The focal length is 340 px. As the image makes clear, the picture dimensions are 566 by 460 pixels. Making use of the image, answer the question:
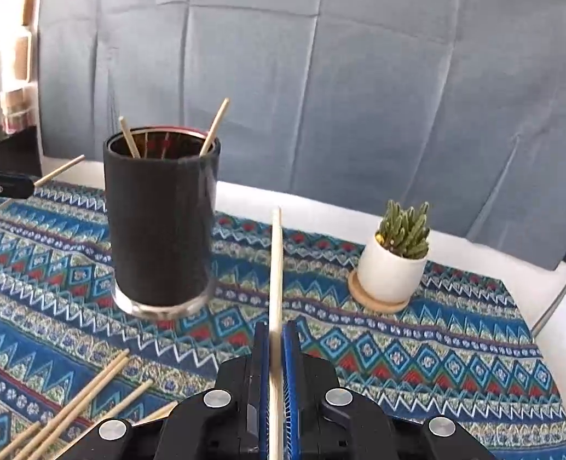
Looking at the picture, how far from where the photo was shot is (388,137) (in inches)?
19.78

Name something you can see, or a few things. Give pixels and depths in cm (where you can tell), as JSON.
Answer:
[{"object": "black cup", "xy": [160, 224], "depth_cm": 26.6}, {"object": "potted succulent", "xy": [398, 251], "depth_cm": 36.4}, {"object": "wooden chopstick", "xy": [276, 267]}, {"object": "patterned tablecloth", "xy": [434, 366], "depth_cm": 31.0}]

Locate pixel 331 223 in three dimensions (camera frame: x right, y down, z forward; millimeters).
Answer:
(86, -11, 589)

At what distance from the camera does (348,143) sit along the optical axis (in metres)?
0.520

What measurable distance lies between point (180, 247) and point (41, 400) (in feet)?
0.616

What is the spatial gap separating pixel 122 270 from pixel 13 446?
19.7 centimetres

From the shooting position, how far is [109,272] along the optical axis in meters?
0.352

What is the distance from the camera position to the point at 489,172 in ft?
1.613

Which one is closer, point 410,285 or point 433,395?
point 433,395

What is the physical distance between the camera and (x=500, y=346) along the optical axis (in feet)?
1.146

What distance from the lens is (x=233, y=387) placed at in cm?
7.9

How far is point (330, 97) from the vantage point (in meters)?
0.489

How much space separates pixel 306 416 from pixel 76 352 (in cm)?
27.6

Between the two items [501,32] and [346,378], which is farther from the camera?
[501,32]

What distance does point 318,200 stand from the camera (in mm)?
579

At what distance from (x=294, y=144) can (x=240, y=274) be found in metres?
0.249

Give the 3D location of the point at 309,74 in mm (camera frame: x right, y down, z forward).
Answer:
(42, -239, 478)

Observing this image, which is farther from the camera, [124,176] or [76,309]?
[76,309]
